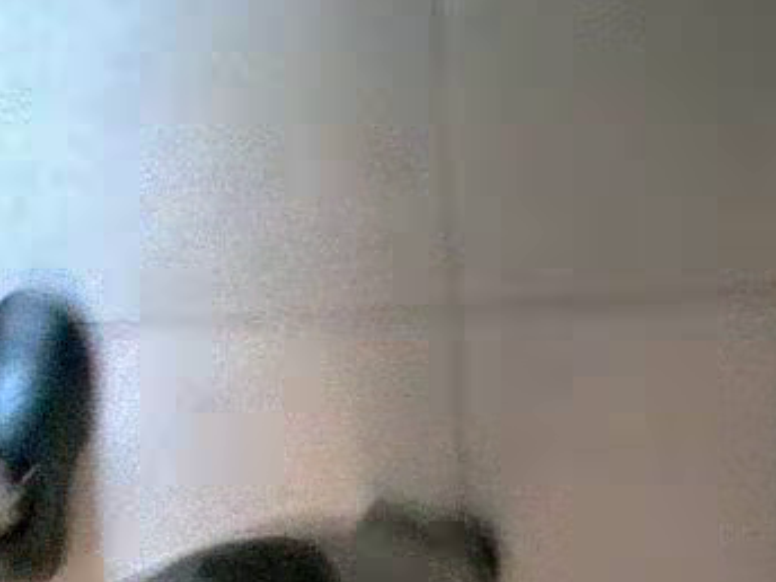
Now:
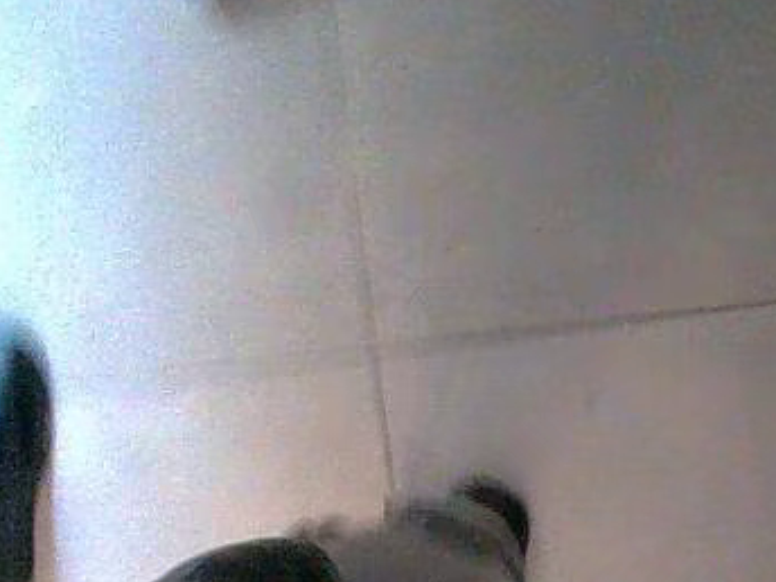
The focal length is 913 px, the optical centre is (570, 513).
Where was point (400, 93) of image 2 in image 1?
[502, 45]
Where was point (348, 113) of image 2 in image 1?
[447, 63]
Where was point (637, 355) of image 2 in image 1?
[721, 334]
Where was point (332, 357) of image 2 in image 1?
[411, 313]
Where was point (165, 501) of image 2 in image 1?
[230, 447]
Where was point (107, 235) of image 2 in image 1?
[191, 170]
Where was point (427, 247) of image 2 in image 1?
[517, 206]
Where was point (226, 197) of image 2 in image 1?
[316, 140]
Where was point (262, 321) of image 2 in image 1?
[343, 270]
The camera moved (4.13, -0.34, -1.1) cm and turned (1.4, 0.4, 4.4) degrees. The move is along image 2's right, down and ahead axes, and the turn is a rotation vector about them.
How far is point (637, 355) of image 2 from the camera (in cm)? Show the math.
In image 1: (721, 334)
Lens distortion: small
Corrected for the turn = (721, 334) rotated by (-1.4, -0.4, -4.4) degrees = (701, 346)
Shift in x = 701 - 637 = 64 px
Pixels from centre = 701 - 570 = 131 px
Depth = (focal length × move right - pixels from centre × move ahead) / shift = (913 × 4.13 - 131 × (-1.1)) / 64 = (3770.69 - (-144.1)) / 64 = 3914.79 / 64 = 61.2 cm
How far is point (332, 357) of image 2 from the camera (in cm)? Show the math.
In image 1: (411, 313)
Lens distortion: small
Corrected for the turn = (411, 313) rotated by (-1.4, -0.4, -4.4) degrees = (391, 349)
Shift in x = 391 - 332 = 59 px
Pixels from centre = 391 - 570 = -179 px
Depth = (focal length × move right - pixels from centre × move ahead) / shift = (913 × 4.13 - (-179) × (-1.1)) / 59 = (3770.69 - 196.9) / 59 = 3573.79 / 59 = 60.6 cm
